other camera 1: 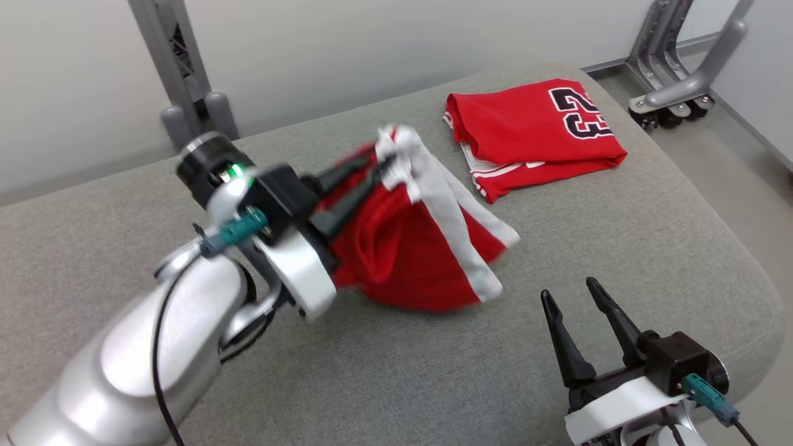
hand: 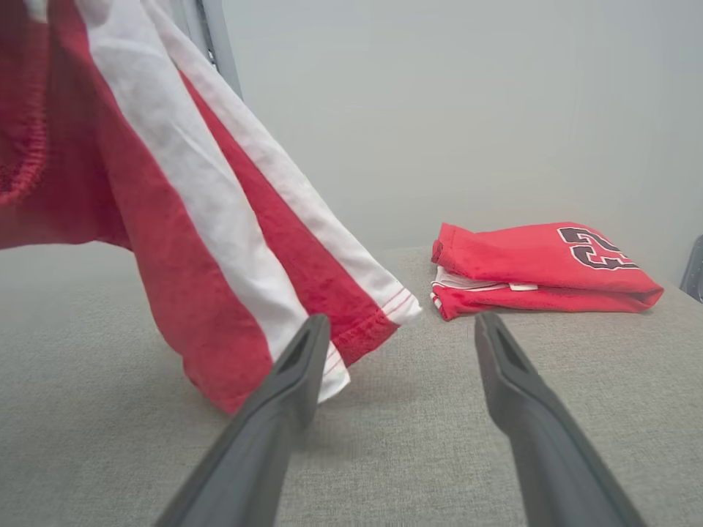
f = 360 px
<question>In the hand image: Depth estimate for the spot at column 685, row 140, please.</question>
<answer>62.2 cm</answer>
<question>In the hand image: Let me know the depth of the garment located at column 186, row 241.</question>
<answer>17.6 cm</answer>
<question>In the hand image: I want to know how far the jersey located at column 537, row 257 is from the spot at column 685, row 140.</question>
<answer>58.9 cm</answer>
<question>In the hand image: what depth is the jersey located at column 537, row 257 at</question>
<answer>33.3 cm</answer>
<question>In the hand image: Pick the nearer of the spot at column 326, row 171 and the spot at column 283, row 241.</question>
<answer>the spot at column 283, row 241</answer>
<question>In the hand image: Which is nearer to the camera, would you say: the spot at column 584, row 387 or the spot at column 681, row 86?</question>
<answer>the spot at column 584, row 387</answer>
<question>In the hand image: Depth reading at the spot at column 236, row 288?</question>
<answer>17.7 cm</answer>
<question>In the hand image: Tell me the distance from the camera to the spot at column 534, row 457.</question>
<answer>6.1 cm</answer>
